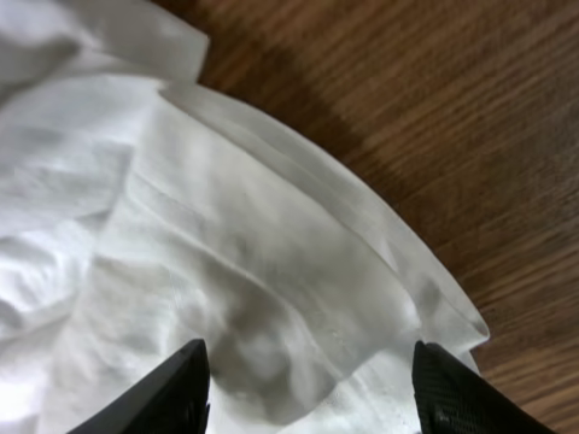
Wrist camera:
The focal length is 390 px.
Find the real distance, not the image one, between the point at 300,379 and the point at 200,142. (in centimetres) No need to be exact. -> 7 centimetres
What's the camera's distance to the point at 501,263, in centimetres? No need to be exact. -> 10 centimetres
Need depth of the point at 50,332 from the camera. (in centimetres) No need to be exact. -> 15 centimetres
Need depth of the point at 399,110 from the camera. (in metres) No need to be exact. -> 0.09 metres
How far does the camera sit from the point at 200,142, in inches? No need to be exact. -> 4 inches
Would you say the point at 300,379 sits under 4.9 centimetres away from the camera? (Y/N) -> N
